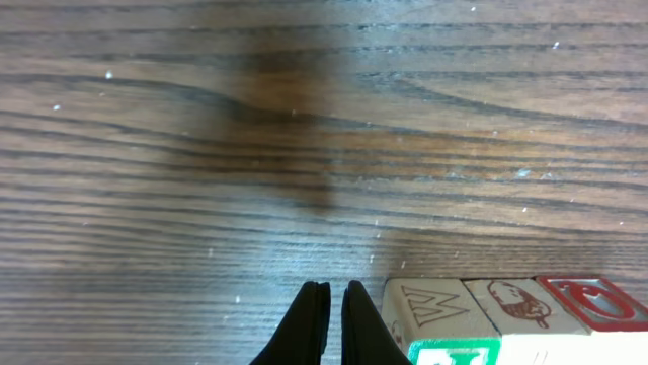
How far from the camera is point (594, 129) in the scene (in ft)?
0.366

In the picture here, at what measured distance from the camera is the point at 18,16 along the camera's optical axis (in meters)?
0.089

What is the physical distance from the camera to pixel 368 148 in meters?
0.109

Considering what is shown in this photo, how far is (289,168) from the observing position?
109 millimetres

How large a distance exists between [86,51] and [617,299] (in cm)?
19.4

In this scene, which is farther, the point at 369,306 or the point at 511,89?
the point at 511,89

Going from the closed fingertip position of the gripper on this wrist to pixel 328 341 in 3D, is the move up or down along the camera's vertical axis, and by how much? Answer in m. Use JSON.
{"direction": "down", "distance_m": 0.031}

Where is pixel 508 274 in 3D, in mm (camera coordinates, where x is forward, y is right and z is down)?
(130, 73, 36)

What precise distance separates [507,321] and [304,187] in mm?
81

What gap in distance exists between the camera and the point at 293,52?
9.7 centimetres

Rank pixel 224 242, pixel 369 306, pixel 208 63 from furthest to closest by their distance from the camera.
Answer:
pixel 224 242 > pixel 208 63 > pixel 369 306

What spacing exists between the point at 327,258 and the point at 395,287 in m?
0.028

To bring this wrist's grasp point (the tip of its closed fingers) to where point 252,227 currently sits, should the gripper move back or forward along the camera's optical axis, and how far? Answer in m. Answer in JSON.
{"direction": "forward", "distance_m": 0.021}

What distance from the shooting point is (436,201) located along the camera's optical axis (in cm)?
11.7

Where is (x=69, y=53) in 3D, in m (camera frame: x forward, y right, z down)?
(0.093, -0.073, -0.037)

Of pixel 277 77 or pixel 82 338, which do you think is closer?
pixel 277 77

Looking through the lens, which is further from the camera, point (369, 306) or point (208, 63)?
point (208, 63)

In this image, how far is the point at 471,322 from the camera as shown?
10.7cm

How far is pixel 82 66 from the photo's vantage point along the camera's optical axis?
95 millimetres

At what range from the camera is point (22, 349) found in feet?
0.416

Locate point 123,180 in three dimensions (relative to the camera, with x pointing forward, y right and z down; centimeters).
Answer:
(10.7, -6.6, -0.1)

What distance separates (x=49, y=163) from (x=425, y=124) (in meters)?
0.121

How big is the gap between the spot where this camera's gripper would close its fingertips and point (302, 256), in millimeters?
28

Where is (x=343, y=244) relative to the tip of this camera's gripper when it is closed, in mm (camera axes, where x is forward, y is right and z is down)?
(25, 8, -11)

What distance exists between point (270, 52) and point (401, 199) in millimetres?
64

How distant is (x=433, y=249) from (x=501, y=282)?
3.2cm

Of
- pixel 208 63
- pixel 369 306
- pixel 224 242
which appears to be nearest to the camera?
pixel 369 306
